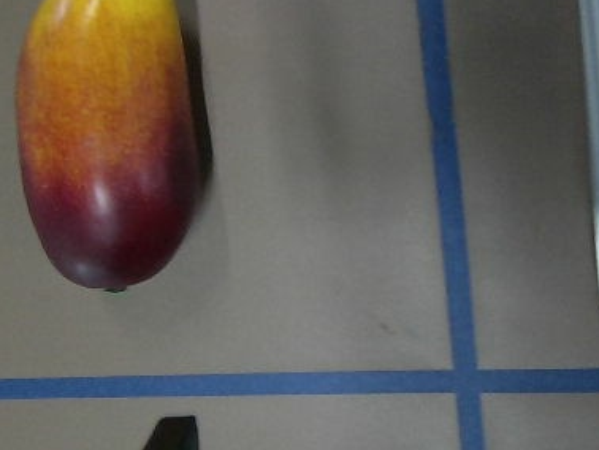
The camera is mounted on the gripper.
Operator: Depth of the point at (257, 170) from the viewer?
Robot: approx. 0.299 metres
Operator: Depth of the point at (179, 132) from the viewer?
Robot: approx. 0.273 metres
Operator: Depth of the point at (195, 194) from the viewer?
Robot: approx. 0.287 metres
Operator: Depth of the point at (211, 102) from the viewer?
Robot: approx. 0.297 metres
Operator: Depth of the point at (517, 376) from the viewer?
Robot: approx. 0.295 metres
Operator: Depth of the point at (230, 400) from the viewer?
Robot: approx. 0.327 metres
